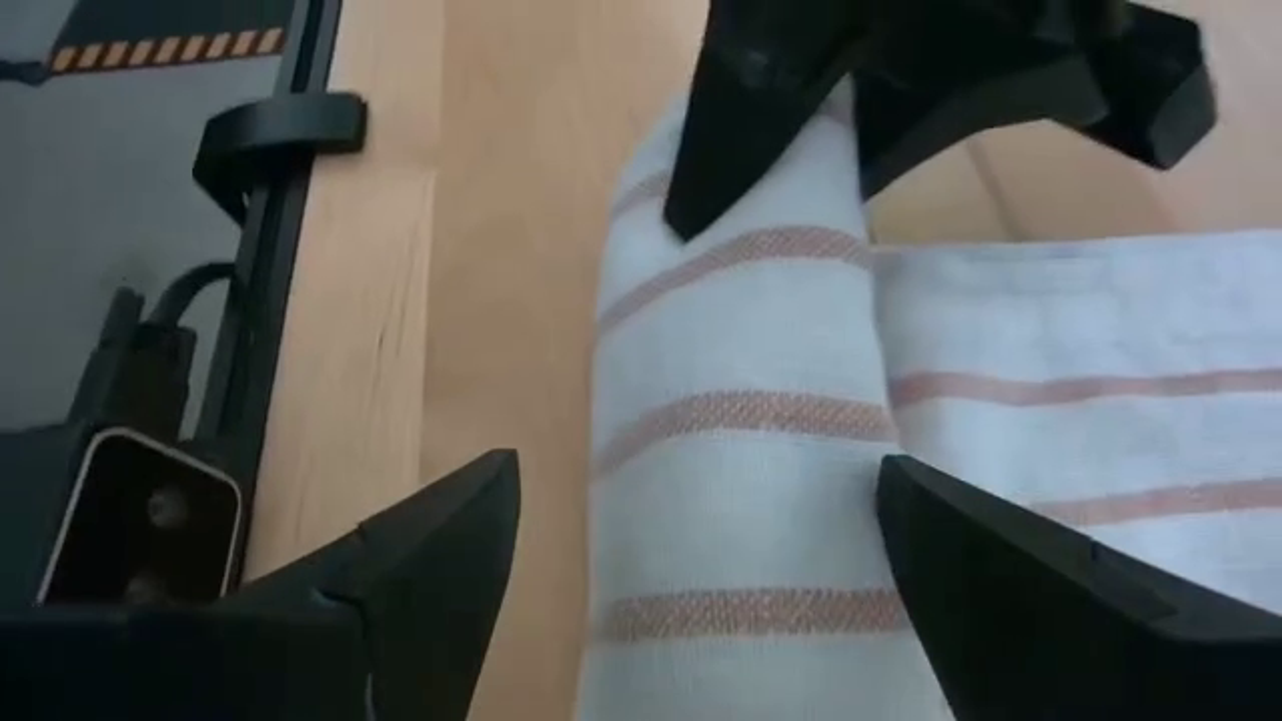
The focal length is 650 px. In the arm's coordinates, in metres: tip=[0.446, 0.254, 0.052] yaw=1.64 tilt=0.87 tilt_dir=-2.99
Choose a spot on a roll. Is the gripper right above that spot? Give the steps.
Roll: at (742, 441)
Where the gripper would land: (706, 473)
Error right in the image ≈ 0.005 m
Error up in the image ≈ 0.005 m
Image right, in the arm's axes = (cos(yaw), sin(yaw)) = (cos(1.64), sin(1.64)) = (-0.069, 0.998)
Image up, in the arm's axes = (-sin(yaw), cos(yaw)) = (-0.998, -0.069)
Move = error right × image right + error up × image up = 0.005 × (-0.069, 0.998) + 0.005 × (-0.998, -0.069) = (-0.005, 0.005) m
Goal = tip + move = (0.446, 0.254) + (-0.005, 0.005) = (0.441, 0.259) m
Distance to move = √((-0.005)² + 0.005²) = 0.007 m
Lined up (within 0.02 m)? 0.007 < 0.02, so yes
